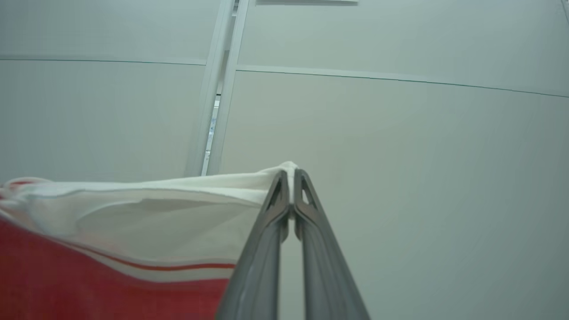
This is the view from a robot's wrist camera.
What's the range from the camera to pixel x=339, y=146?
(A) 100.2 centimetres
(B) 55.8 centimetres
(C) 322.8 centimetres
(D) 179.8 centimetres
(B) 55.8 centimetres
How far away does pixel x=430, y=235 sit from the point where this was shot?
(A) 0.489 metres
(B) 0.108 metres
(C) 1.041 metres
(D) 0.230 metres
(A) 0.489 metres
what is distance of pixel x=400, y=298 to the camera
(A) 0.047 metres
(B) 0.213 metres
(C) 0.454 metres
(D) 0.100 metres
(C) 0.454 metres
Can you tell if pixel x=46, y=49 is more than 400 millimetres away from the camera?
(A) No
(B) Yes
(B) Yes
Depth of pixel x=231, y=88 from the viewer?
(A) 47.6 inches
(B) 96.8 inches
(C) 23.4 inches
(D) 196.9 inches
(C) 23.4 inches
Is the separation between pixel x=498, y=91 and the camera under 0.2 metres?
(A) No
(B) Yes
(A) No
